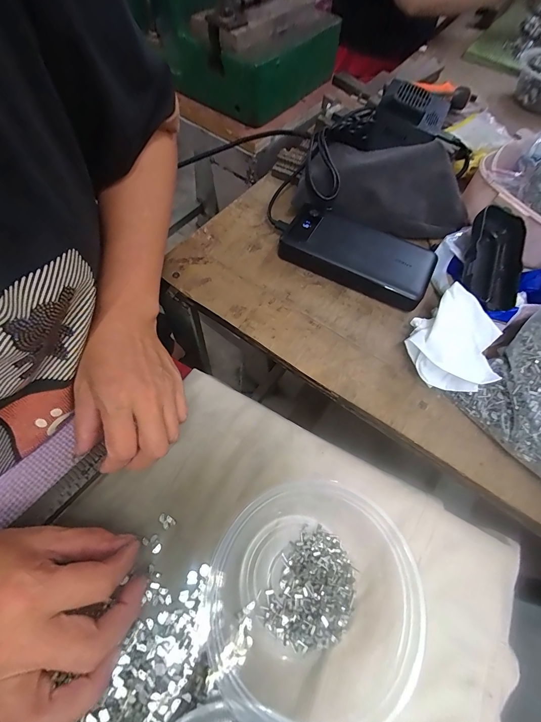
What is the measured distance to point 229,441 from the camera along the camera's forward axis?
287 millimetres

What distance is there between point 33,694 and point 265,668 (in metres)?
0.14

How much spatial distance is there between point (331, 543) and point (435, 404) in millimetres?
147

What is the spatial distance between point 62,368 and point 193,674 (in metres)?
0.23

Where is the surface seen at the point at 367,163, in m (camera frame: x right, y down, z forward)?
(0.104, -0.211, 0.342)

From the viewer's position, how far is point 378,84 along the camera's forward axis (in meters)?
0.51

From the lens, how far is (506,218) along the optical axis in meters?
0.33

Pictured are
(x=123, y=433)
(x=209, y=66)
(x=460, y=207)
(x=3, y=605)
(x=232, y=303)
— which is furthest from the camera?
(x=209, y=66)

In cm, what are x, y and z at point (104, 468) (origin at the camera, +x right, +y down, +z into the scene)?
(-12.2, 7.9, 23.5)

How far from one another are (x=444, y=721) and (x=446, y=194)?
455 millimetres

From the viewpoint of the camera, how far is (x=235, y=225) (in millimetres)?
371

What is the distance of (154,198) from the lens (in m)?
0.28

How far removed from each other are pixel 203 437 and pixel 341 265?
0.701ft

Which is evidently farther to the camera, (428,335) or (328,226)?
(328,226)

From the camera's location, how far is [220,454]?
282 millimetres

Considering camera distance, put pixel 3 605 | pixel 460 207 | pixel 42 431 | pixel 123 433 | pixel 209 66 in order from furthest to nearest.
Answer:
pixel 209 66
pixel 460 207
pixel 42 431
pixel 123 433
pixel 3 605

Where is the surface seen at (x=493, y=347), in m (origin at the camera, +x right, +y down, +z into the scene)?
(0.223, -0.013, 0.321)

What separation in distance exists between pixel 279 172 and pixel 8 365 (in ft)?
1.20

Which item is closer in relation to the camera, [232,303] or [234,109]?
[232,303]

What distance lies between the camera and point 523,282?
312mm

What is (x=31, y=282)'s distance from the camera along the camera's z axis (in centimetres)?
18.0

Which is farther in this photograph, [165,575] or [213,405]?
[213,405]

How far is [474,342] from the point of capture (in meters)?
0.29
